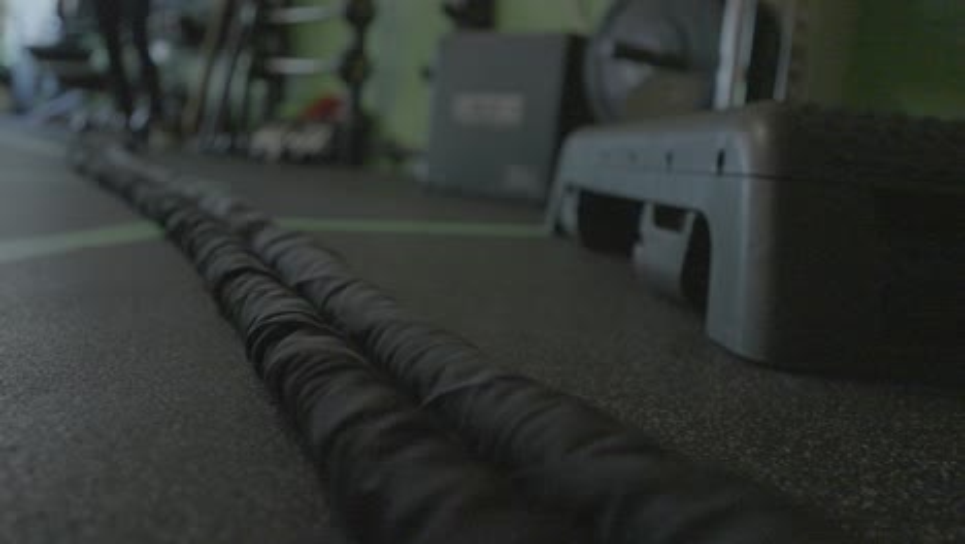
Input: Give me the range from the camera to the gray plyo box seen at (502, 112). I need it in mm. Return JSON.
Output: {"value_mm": 3737}
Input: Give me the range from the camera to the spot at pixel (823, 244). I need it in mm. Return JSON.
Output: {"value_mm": 1717}
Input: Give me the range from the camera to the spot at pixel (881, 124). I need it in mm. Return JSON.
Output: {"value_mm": 1726}
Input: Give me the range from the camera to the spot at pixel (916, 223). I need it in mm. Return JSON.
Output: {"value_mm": 1783}
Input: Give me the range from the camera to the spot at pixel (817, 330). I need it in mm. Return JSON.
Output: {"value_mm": 1728}
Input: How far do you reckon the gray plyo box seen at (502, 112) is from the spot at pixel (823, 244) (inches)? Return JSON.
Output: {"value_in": 84.4}
